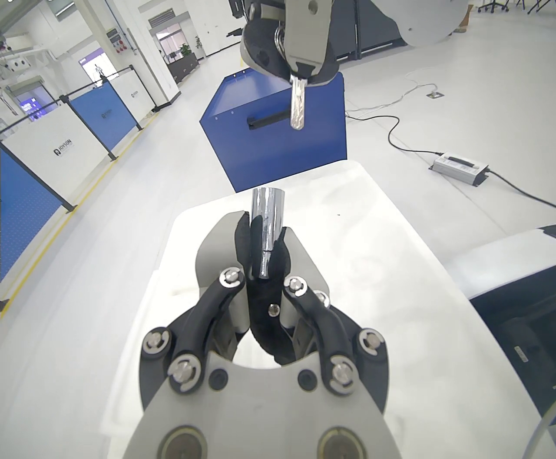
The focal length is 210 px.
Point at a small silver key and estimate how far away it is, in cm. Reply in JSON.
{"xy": [298, 83], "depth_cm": 11.3}
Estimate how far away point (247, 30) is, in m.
0.113
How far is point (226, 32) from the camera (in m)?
5.487
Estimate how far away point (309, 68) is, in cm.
10.9
